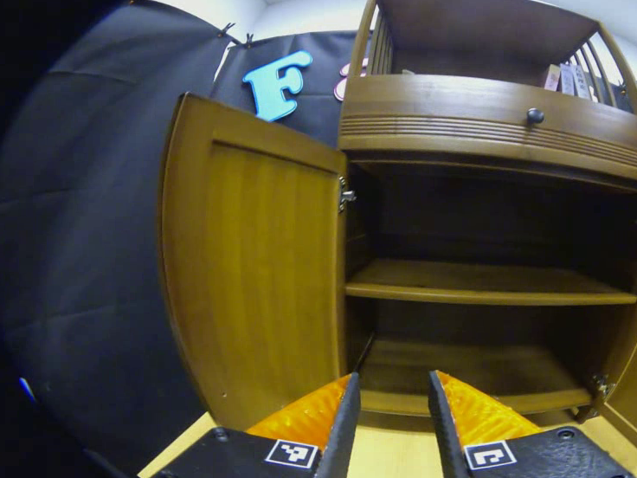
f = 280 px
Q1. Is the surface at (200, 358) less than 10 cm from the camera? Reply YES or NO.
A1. NO

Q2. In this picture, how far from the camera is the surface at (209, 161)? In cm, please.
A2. 18.0 cm.

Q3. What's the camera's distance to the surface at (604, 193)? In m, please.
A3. Roughly 0.309 m from the viewpoint.

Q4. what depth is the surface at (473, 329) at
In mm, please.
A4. That's 663 mm.

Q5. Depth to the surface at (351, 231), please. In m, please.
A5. 0.453 m, roughly.

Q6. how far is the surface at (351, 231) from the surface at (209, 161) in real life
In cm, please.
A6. Just about 30.8 cm.

